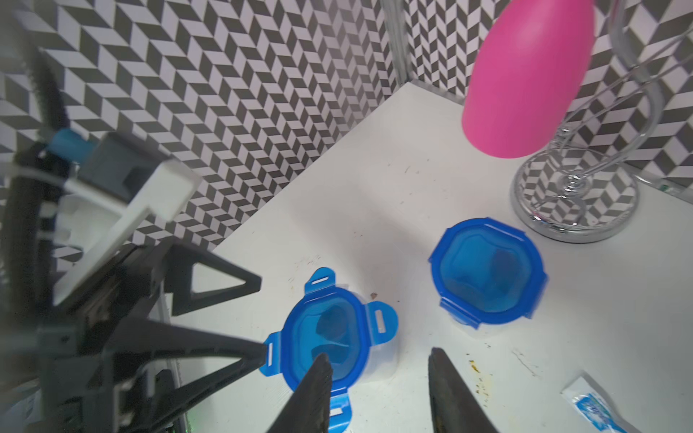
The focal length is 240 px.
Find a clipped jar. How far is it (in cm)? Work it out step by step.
Pixel: (488, 269)
Endpoints: (476, 219), (501, 324)
Size in pixels = √((501 − 476)² + (324 − 219)²) = 108 px
Physical size ≈ 8.3 cm
Distance = focal length × physical size ÷ size in pixels = 240 × 8.3 ÷ 108 = 18.4 cm
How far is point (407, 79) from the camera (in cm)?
60.3
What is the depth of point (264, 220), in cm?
49.9
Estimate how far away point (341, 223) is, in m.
0.44
